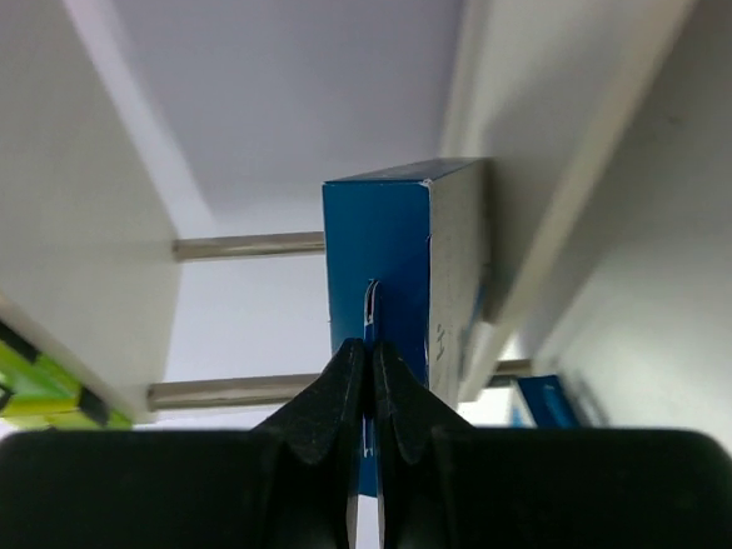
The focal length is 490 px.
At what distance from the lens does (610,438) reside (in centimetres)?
3.2

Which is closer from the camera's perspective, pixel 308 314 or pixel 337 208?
pixel 337 208

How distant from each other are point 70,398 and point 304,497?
35.1 centimetres

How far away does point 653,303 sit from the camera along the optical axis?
24.9 cm

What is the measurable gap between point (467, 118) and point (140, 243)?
288 mm

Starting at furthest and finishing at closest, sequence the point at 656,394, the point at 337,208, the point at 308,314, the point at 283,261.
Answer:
the point at 308,314 > the point at 283,261 > the point at 656,394 > the point at 337,208

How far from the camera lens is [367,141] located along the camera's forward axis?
0.47m

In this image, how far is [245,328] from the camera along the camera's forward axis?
754 mm

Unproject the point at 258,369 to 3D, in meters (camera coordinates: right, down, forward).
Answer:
(-0.194, 0.171, 0.886)

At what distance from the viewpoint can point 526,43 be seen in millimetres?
239

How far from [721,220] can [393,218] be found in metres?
0.15

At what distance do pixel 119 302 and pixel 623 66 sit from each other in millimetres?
359

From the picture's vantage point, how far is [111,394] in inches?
14.24

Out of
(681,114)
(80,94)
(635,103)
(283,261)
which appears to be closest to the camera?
(635,103)

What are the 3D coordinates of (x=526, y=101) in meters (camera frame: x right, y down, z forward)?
(0.080, -0.086, 0.245)

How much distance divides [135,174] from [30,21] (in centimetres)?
14.1

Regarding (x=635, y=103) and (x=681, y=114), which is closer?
(x=635, y=103)

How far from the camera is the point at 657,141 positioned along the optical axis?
23.9 centimetres

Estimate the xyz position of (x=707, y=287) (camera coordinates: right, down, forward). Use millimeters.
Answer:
(148, 5, 211)

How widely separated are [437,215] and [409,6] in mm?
276

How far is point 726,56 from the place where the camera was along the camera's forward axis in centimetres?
19.4

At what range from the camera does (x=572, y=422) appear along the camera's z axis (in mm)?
328

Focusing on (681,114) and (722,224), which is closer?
(722,224)
